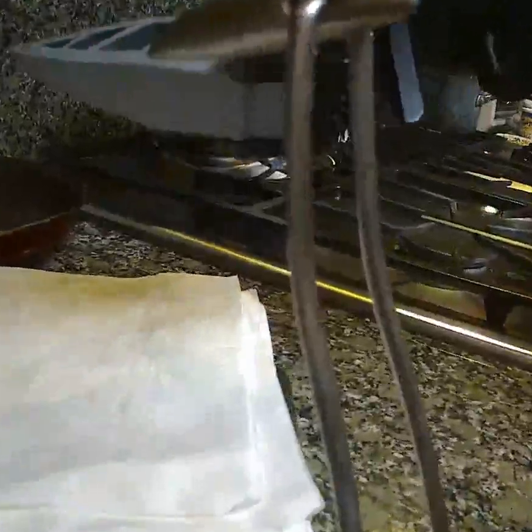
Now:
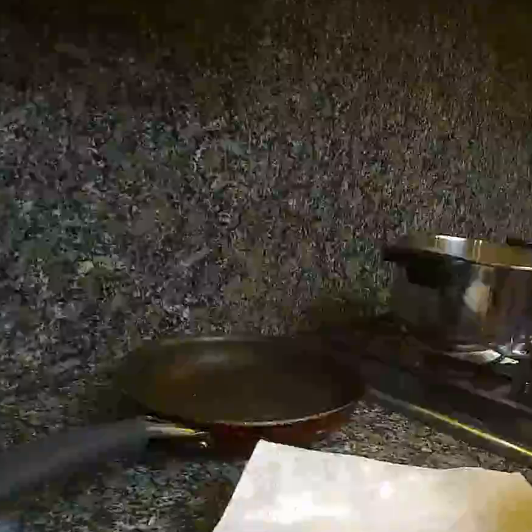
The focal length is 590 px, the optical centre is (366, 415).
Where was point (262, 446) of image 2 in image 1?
out of view
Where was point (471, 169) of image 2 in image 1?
out of view
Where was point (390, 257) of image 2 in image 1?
hidden
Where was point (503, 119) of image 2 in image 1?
out of view
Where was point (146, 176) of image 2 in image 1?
out of view
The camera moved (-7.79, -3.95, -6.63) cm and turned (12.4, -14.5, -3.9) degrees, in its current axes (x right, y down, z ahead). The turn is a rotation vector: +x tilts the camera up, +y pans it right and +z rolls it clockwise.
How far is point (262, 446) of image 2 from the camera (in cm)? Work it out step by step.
Same point in image 1: out of view, so can't triangulate
Estimated depth ≈ 35.7 cm
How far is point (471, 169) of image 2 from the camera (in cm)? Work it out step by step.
Same point in image 1: out of view, so can't triangulate
Estimated depth ≈ 93.4 cm
